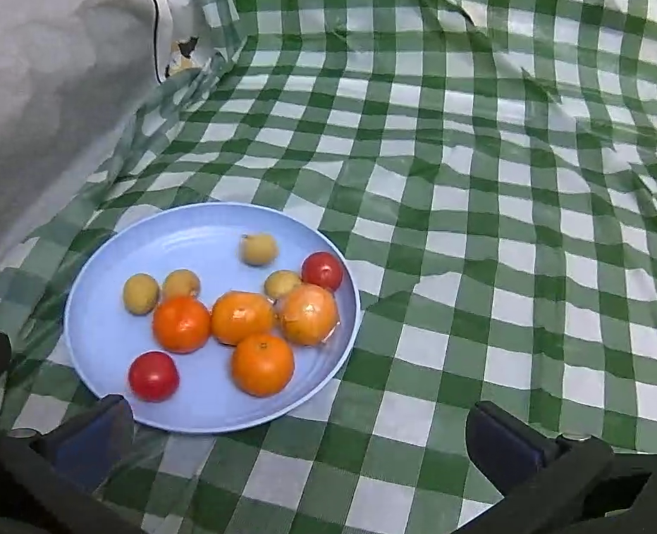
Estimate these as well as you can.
[request] How far off is the spot at (213, 410) from whoever took this picture?
Options: 7.8cm | 4.0cm | 30.5cm | 15.5cm
[reply] 30.5cm
[request] Which has more distance from the camera: the spot at (603, 385) or the spot at (87, 3)?
Options: the spot at (87, 3) | the spot at (603, 385)
[reply] the spot at (87, 3)
[request] Please tell me whether the spot at (193, 136) or the spot at (5, 461) is farther from the camera.
Options: the spot at (193, 136) | the spot at (5, 461)
[reply] the spot at (193, 136)
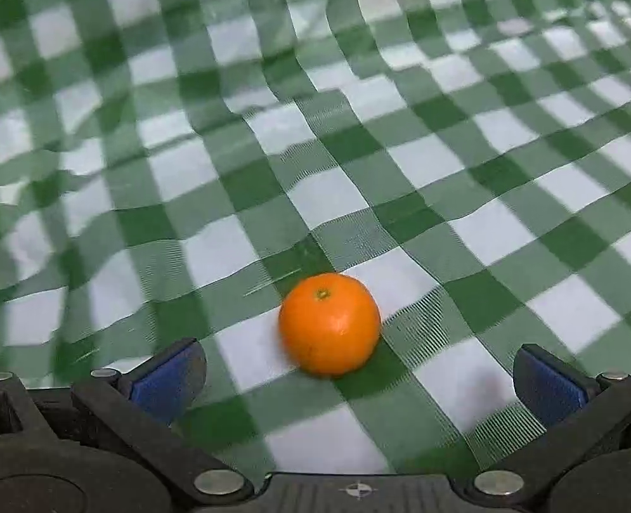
[request] How far off is the spot at (66, 122) from whoever took this picture?
Options: 28.6cm | 54.8cm
[reply] 28.6cm
[request] Which has more distance from the camera: the spot at (359, 151) or the spot at (68, 324)?
Options: the spot at (68, 324) | the spot at (359, 151)
[reply] the spot at (359, 151)
[request] Please tell me whether the spot at (252, 509) or the spot at (339, 233) is farther from the camera.
Options: the spot at (252, 509) | the spot at (339, 233)
[reply] the spot at (339, 233)
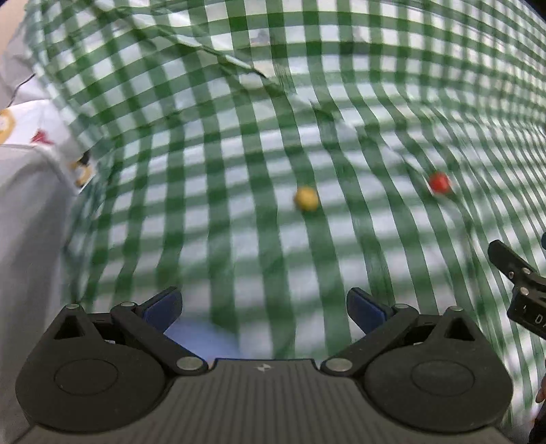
[request] How far off is the spot at (246, 224) from whoever took this picture?
Options: 14.9cm | 64.2cm | 30.9cm
[reply] 30.9cm
[request] Which has more distance from the camera: the spot at (416, 190) or the spot at (199, 99)?
Options: the spot at (199, 99) | the spot at (416, 190)
[reply] the spot at (199, 99)
[request] Please tell me whether the spot at (483, 242) or the spot at (291, 435) is farther from the camera.
Options: the spot at (483, 242) | the spot at (291, 435)
[reply] the spot at (483, 242)
